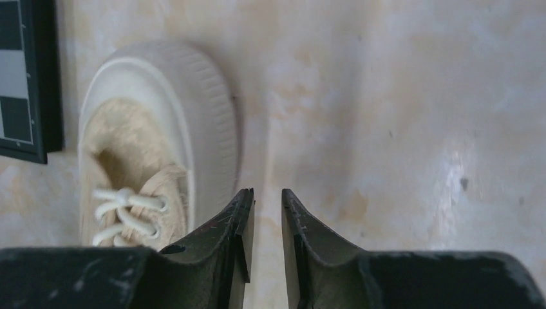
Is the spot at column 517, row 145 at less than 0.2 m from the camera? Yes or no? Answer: yes
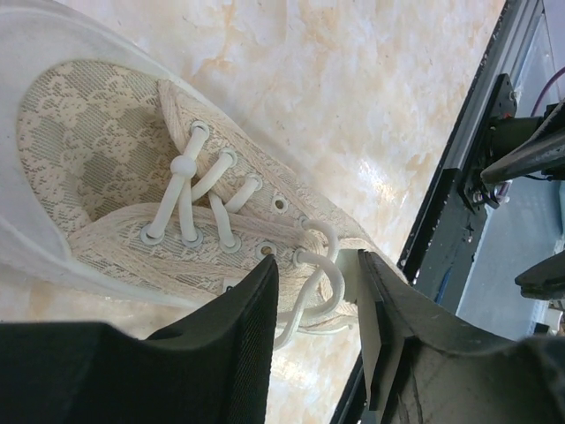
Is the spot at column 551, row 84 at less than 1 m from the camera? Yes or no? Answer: yes
